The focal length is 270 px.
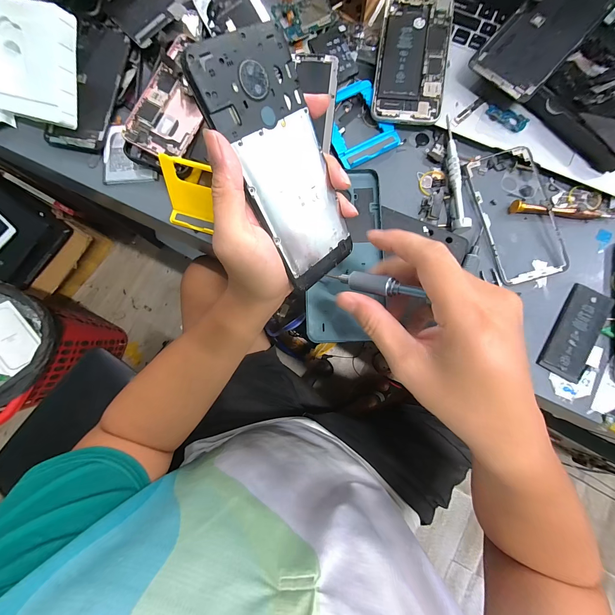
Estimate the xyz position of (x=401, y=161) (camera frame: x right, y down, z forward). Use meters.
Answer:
(0.105, -0.164, 0.306)

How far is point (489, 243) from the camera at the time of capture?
28.7 centimetres

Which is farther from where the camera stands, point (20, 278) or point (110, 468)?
point (20, 278)

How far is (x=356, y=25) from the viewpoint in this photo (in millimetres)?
320

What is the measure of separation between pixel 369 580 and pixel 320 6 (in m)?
0.572

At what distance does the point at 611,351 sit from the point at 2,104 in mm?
698

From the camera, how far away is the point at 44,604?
151mm

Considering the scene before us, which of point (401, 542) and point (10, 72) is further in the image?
point (10, 72)

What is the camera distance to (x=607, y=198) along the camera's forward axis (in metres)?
0.291

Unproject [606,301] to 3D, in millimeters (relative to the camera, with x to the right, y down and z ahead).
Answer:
(301, -6, 275)

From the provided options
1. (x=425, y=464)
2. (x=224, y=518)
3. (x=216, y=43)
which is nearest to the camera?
(x=216, y=43)

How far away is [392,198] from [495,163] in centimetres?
12.2

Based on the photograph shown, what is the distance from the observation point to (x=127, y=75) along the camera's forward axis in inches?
12.54

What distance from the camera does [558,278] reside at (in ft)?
0.928

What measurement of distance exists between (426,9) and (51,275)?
3.833 feet

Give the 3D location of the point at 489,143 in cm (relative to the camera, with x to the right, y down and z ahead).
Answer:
(19.9, -17.9, 29.8)

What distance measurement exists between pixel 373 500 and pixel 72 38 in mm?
593

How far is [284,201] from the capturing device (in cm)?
20.9

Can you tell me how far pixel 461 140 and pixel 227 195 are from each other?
281 millimetres

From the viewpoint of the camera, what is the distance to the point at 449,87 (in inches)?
11.88

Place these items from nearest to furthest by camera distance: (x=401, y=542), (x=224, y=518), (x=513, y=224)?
(x=224, y=518), (x=401, y=542), (x=513, y=224)

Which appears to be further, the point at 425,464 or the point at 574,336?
the point at 425,464

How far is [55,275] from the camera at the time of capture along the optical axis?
2.976ft
